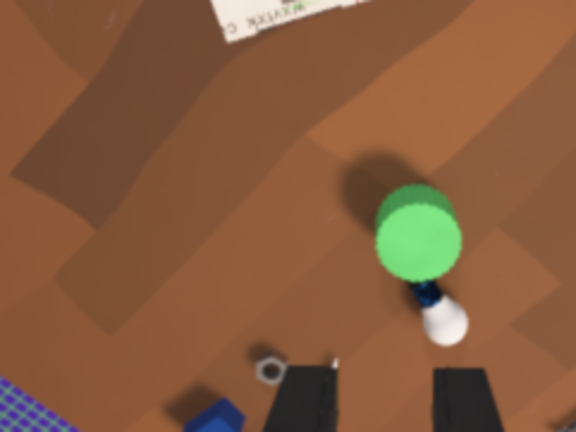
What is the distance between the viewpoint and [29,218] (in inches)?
14.40

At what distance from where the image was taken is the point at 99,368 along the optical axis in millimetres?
397

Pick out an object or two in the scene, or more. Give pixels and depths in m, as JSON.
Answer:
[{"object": "cap", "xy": [417, 232], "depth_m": 0.313}, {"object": "block", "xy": [211, 430], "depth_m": 0.384}, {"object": "nut", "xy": [271, 373], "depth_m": 0.382}, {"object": "bulb", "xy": [438, 313], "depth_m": 0.337}]

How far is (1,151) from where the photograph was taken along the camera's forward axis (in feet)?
1.160

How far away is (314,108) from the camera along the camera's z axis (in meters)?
0.324

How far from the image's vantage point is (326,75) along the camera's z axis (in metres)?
0.317

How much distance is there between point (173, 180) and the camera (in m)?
0.348
